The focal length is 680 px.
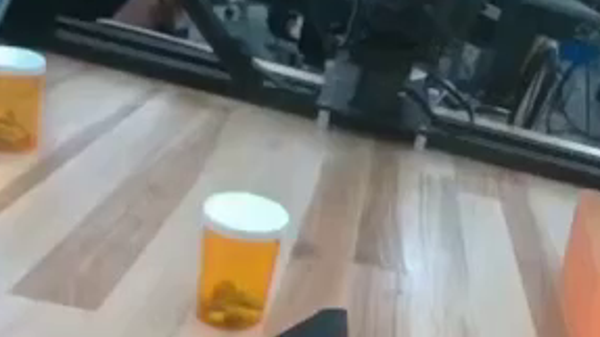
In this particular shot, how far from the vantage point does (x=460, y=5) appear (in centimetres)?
54.6

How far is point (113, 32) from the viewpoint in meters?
0.82

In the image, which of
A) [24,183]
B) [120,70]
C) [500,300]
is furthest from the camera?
[120,70]

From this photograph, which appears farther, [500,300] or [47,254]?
[500,300]

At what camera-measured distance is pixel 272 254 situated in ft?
1.25

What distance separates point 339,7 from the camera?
1.15 meters

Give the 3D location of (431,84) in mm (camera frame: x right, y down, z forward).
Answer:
(152, -96, 774)

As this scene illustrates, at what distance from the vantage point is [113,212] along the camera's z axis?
1.630 ft

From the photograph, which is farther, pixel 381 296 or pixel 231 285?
pixel 381 296

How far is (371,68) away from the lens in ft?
2.43

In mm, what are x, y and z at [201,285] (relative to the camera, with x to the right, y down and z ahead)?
(-52, 65, 394)

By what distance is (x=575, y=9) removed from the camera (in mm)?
1314

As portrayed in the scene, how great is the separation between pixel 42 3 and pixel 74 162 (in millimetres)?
274

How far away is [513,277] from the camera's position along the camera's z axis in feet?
1.68

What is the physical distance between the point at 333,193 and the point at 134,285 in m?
0.22

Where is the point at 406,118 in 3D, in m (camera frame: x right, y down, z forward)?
(0.118, -0.055, 0.745)

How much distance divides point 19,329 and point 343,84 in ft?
1.51

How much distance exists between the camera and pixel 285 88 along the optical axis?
76.4cm

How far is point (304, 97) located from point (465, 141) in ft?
0.61

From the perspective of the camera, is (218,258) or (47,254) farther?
(47,254)

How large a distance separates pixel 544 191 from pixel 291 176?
284 millimetres

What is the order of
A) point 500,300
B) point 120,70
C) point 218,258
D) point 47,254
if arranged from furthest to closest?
1. point 120,70
2. point 500,300
3. point 47,254
4. point 218,258

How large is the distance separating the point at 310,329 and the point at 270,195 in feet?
1.54
